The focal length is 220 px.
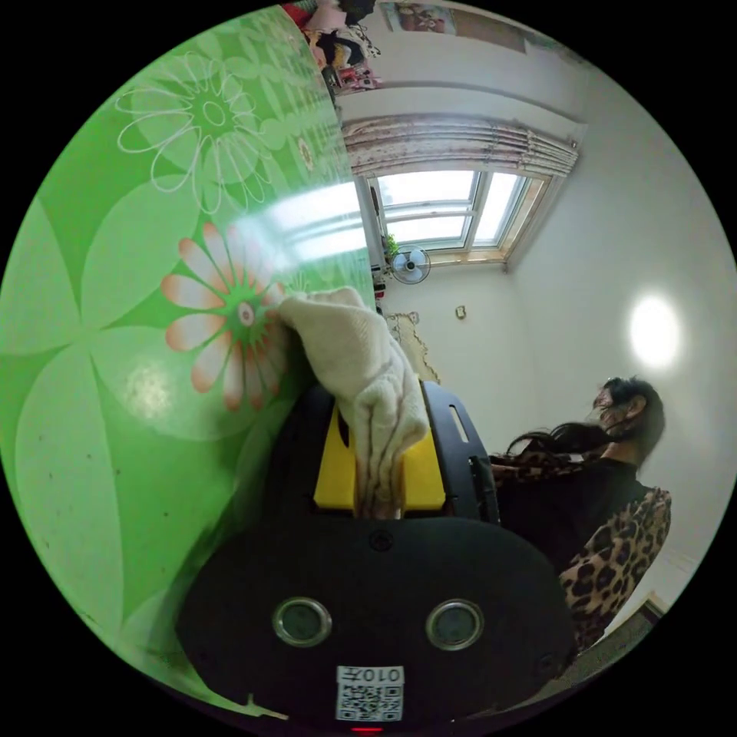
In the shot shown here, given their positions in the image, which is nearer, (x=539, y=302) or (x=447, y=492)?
(x=447, y=492)

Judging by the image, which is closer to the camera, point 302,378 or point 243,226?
point 243,226

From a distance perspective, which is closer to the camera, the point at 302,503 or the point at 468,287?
the point at 302,503

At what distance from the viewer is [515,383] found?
2.900m

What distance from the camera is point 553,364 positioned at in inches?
94.64

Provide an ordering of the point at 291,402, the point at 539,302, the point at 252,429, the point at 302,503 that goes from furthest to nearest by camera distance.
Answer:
the point at 539,302, the point at 291,402, the point at 252,429, the point at 302,503

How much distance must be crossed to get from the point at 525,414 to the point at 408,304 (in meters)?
2.565

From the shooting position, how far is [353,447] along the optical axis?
0.080 meters

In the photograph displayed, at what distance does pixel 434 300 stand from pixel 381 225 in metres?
1.414

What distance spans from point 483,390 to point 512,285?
1.832 m

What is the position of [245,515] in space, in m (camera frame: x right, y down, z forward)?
(-0.048, 0.054, 0.064)

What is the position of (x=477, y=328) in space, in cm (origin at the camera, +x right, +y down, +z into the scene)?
(165.1, -73.3, 306.0)

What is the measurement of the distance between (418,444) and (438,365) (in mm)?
3242

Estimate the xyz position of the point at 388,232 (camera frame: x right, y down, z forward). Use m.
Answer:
(0.257, -2.027, 2.640)

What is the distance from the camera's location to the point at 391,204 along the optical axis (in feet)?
7.276

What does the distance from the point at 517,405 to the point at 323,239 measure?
3596mm

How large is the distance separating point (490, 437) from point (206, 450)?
3.574 m

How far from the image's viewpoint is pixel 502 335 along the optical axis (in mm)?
2968

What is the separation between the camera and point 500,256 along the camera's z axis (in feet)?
9.276

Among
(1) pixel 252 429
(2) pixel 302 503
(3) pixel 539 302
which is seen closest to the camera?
(2) pixel 302 503

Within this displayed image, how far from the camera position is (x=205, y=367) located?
6.0 centimetres

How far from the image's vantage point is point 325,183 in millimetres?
219

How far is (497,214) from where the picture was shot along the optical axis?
2.194 metres
